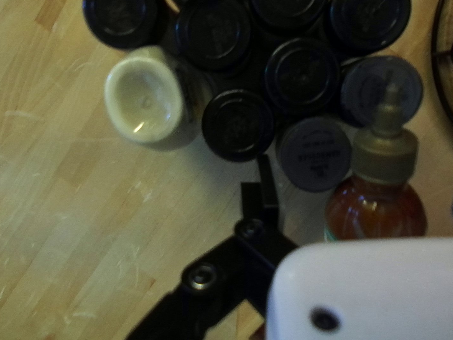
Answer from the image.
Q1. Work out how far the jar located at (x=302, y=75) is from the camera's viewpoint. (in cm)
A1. The jar located at (x=302, y=75) sits about 18.9 cm away.

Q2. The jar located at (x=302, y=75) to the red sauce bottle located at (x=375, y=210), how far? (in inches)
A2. The distance is about 3.4 in.

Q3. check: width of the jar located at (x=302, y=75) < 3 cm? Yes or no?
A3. no

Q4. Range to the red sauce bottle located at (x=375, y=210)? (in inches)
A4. Roughly 7.3 in from the viewpoint.

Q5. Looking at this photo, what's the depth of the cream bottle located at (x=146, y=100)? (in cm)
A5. I'd estimate 16.9 cm.

